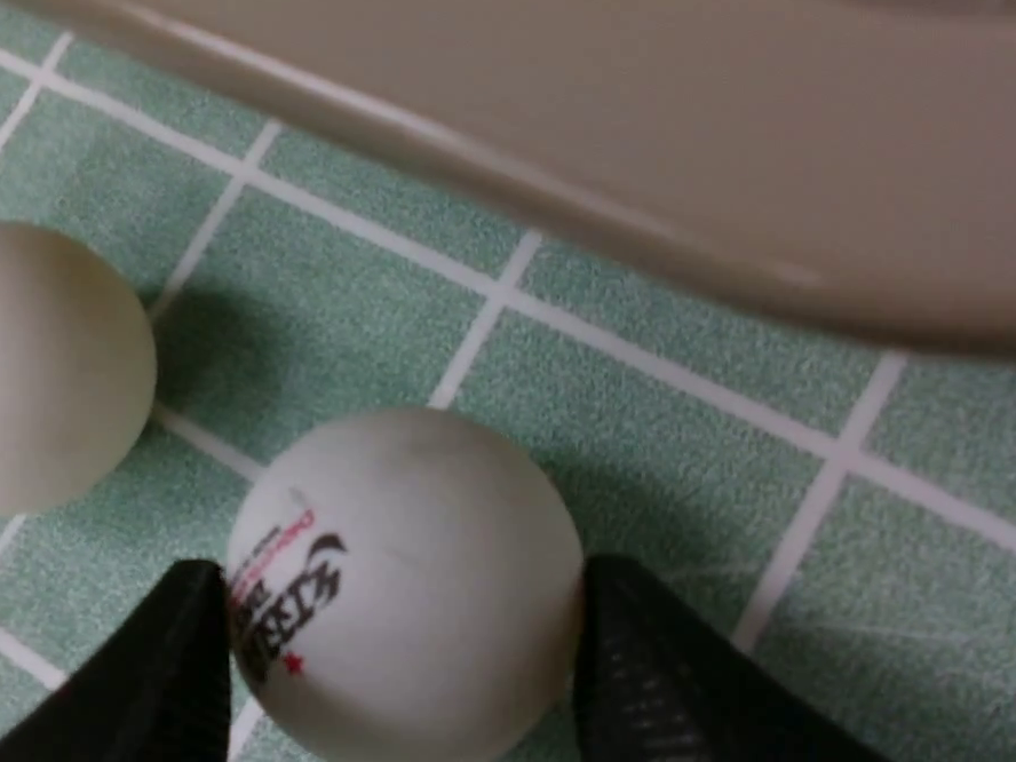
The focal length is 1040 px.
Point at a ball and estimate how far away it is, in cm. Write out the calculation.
Position in the image: (404, 542)
Endpoints: (229, 585), (581, 585)
Size in pixels = 581 - 229 = 352 px
Physical size: about 3.6 cm
Distance from the camera = focal length * physical size / size in pixels = 1040 * 3.6 / 352 = 10.6 cm
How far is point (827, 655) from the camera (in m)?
0.118
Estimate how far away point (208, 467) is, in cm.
14.9
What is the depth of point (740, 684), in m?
0.087
